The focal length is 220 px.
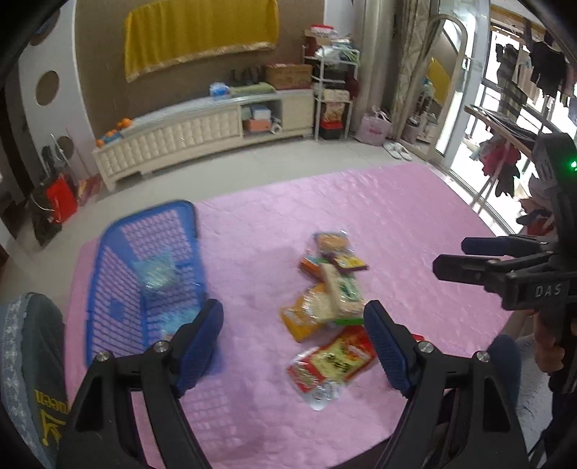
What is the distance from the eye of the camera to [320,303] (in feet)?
0.99

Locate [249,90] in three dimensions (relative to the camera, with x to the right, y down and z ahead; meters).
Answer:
(-0.293, -1.062, 1.244)

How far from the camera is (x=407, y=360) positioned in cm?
6.6

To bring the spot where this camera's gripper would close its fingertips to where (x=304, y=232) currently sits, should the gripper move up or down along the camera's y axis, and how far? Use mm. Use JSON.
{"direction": "up", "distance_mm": 58}

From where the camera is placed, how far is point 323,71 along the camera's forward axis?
123.6 centimetres

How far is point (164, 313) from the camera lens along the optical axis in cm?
31.1

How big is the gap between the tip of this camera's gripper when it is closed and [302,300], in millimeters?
205

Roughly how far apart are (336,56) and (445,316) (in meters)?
1.72

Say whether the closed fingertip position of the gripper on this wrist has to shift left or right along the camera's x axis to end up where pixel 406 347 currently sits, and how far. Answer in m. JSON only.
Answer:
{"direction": "right", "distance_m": 0.045}

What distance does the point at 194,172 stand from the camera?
1.35 m

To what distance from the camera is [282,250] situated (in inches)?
16.07

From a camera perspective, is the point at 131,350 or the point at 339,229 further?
the point at 339,229

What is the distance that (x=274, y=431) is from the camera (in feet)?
0.70

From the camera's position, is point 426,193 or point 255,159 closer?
point 426,193

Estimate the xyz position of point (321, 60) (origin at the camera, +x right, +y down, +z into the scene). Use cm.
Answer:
(21.0, -131.0, 117.6)

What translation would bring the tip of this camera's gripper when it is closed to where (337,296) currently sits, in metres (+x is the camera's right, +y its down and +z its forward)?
(0.063, 0.039, 0.166)

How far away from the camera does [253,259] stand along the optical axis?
393mm

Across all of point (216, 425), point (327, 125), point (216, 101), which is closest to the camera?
point (216, 425)

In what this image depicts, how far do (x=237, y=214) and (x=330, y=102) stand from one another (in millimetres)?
1484

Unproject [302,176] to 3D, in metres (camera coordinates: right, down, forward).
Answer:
(0.061, -0.418, 1.330)

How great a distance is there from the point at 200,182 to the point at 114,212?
2.120ft

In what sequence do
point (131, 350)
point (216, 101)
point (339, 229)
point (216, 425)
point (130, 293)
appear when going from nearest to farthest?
point (216, 425), point (131, 350), point (130, 293), point (339, 229), point (216, 101)

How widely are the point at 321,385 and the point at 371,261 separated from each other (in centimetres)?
24.0

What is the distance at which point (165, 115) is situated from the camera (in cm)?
110.9

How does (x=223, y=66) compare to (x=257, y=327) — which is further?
(x=223, y=66)

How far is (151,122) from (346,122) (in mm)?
1508

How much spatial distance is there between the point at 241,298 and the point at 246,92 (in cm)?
147.0
